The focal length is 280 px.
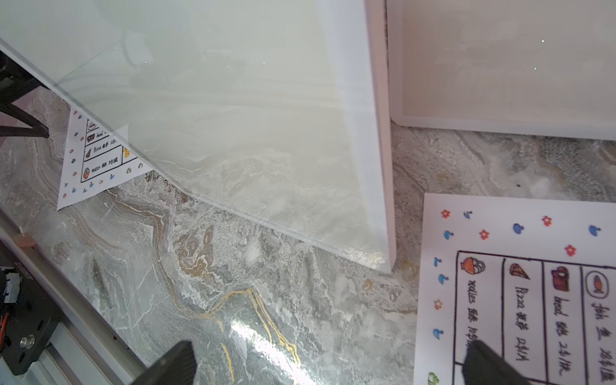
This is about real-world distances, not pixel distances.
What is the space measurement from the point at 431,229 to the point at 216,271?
198 millimetres

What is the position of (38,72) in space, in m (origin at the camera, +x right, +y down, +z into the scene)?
(-0.163, -0.067, 0.181)

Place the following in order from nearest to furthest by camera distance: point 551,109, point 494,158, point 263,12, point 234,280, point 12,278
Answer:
point 263,12
point 551,109
point 494,158
point 234,280
point 12,278

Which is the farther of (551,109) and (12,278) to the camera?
(12,278)

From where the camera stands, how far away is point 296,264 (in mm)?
243

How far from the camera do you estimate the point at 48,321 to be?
322 mm

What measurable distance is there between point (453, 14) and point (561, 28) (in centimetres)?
5.8

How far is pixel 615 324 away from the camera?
15.4cm

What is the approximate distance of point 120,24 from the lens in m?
0.097

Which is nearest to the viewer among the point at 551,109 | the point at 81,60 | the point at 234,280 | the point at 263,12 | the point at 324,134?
the point at 263,12

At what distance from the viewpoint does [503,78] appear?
0.179 meters

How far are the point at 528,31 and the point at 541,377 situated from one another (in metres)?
0.196

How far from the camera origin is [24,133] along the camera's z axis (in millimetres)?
379

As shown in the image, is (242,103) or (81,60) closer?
(242,103)

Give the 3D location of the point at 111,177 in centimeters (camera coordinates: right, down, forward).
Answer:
(-24.9, -1.8, 37.0)

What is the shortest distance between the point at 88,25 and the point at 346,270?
0.657ft

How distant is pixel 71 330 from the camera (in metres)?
0.320

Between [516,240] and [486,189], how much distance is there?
0.131 ft

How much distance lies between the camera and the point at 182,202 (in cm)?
31.3

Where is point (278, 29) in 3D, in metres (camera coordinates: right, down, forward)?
(-0.007, -0.036, 0.067)

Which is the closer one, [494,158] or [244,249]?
[494,158]

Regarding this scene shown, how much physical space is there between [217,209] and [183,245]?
0.162ft

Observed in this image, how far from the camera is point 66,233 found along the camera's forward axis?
369 millimetres
